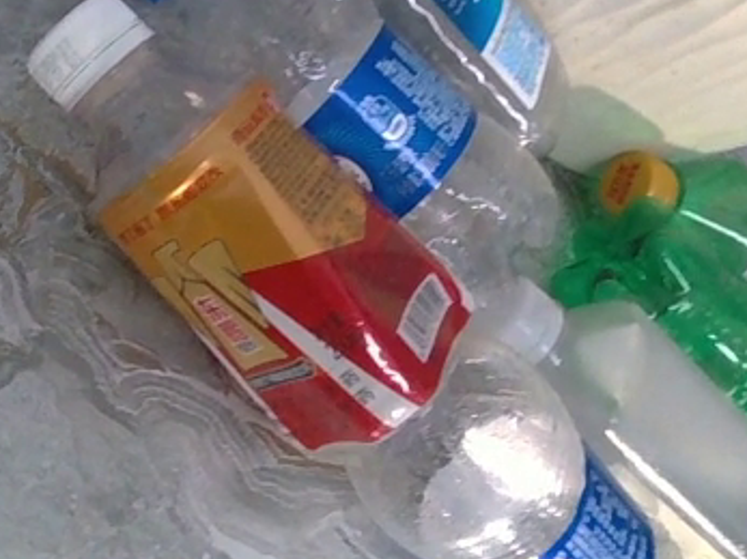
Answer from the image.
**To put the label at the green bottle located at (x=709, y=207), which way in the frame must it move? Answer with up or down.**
Up.

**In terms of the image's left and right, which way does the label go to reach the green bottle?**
Right.

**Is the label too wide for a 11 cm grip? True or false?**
False.

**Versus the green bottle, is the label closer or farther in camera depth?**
Closer.

